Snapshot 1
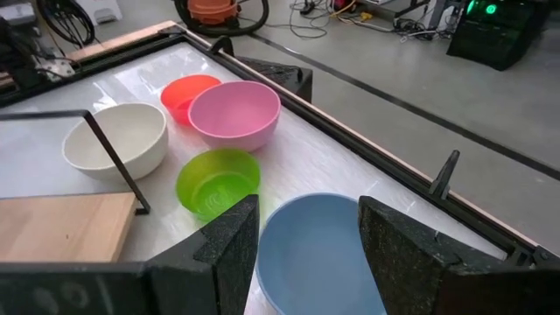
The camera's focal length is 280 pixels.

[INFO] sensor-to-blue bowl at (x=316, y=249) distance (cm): 34.6
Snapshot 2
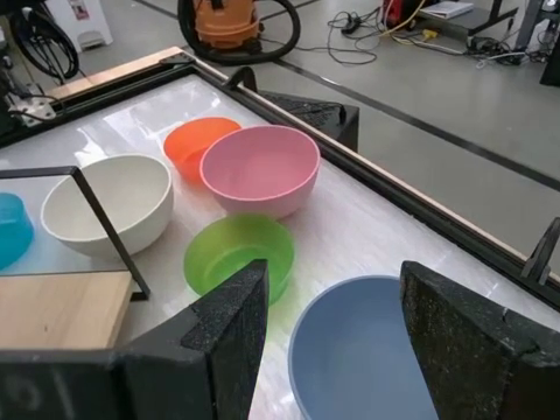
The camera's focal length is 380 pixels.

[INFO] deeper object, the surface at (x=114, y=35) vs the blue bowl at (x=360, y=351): surface at (x=114, y=35)
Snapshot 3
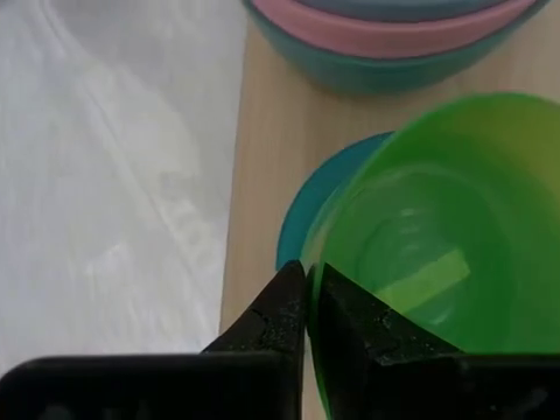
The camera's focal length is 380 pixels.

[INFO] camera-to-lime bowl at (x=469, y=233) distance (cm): 14.6
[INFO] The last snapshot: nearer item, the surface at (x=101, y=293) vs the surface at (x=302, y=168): surface at (x=302, y=168)
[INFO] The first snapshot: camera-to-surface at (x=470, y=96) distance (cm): 198.6
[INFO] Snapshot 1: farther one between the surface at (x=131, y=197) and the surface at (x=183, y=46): surface at (x=183, y=46)
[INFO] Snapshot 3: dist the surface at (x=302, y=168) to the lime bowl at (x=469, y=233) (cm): 10.2
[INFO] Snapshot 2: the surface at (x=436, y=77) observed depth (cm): 249.0
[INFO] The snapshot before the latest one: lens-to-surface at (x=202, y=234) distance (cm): 43.6
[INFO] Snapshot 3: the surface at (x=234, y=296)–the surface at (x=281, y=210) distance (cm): 5.6
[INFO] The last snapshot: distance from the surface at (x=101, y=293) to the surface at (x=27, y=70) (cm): 20.8
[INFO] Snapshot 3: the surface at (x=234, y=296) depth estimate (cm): 21.2
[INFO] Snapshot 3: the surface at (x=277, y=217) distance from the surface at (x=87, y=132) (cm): 18.7
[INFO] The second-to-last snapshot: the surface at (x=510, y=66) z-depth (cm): 249.3
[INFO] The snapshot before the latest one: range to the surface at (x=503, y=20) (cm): 278.5
